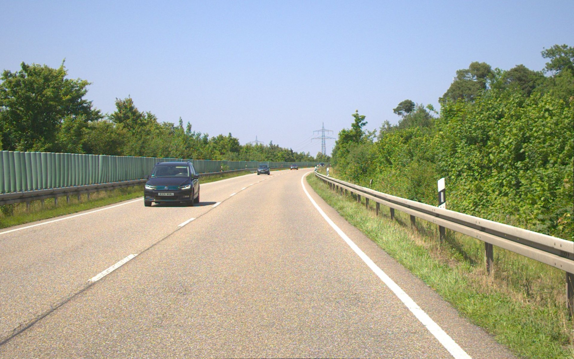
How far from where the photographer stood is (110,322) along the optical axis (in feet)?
32.1

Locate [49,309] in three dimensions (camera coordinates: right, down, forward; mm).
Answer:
(-2447, 1377, 10652)

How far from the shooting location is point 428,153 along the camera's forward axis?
48.6 meters

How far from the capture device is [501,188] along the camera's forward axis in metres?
29.2

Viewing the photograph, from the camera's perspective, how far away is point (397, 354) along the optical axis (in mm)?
8446

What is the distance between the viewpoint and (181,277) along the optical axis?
13925 mm

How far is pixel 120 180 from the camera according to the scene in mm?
46924

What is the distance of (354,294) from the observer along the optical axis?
39.3ft

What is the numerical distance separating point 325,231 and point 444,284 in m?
10.8

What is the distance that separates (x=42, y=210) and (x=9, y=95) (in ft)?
61.1

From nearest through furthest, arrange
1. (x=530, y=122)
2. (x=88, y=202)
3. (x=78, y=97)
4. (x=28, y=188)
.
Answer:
1. (x=530, y=122)
2. (x=28, y=188)
3. (x=88, y=202)
4. (x=78, y=97)

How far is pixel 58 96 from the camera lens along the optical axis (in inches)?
1932

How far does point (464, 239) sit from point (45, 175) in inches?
737

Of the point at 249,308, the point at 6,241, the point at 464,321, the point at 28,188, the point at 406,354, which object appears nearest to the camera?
the point at 406,354

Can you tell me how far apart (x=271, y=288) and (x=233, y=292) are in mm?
634

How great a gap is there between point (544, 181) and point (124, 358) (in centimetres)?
1754

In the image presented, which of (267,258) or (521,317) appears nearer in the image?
(521,317)

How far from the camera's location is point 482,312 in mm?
10188

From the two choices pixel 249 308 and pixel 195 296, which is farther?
pixel 195 296

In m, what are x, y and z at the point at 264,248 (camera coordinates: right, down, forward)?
(-0.38, 1.30, 18.61)

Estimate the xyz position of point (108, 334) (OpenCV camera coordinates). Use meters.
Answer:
(-1.57, 1.40, 9.13)

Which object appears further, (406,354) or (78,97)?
(78,97)

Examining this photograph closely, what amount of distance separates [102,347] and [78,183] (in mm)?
30115
